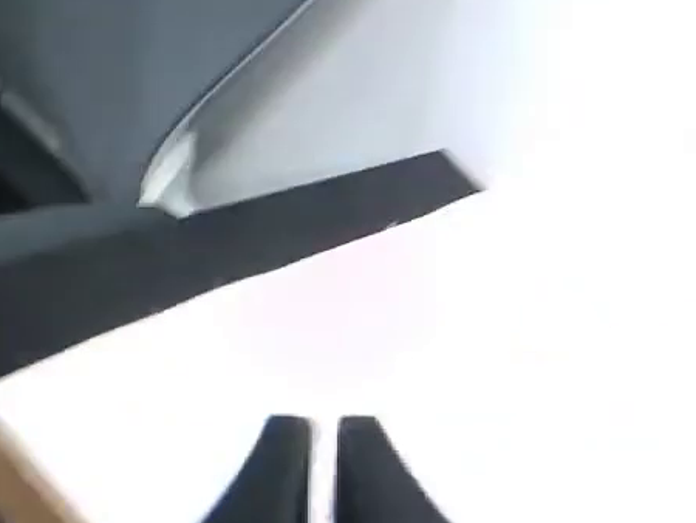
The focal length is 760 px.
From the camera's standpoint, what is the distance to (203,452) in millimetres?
357

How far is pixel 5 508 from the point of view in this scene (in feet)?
0.892

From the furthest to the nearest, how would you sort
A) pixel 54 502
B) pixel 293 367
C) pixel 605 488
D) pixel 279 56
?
pixel 279 56 > pixel 605 488 > pixel 293 367 > pixel 54 502

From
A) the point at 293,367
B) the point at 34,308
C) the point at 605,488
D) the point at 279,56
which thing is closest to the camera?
the point at 34,308

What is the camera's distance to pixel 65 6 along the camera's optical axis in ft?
2.409

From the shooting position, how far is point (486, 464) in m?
0.440

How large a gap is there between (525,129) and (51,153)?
537 millimetres

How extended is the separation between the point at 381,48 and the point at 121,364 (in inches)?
17.69

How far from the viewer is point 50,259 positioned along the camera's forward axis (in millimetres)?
389

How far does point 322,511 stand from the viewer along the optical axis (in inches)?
14.38

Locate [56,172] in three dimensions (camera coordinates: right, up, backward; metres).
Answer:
(-0.334, 0.102, -0.866)

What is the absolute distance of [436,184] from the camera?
62.9cm

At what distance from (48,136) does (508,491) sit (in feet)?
2.153

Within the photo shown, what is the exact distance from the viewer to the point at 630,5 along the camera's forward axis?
22.75 inches

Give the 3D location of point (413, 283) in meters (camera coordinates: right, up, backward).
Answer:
(0.045, -0.015, -0.521)

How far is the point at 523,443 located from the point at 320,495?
15.2 cm

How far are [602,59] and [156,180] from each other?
394 millimetres

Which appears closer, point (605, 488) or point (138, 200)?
point (605, 488)

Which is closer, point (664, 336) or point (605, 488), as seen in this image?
point (605, 488)

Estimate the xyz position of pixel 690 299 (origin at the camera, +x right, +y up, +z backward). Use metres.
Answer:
(0.266, -0.030, -0.611)

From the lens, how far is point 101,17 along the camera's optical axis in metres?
0.711

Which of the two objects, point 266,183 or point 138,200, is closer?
point 138,200

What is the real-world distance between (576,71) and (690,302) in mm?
201
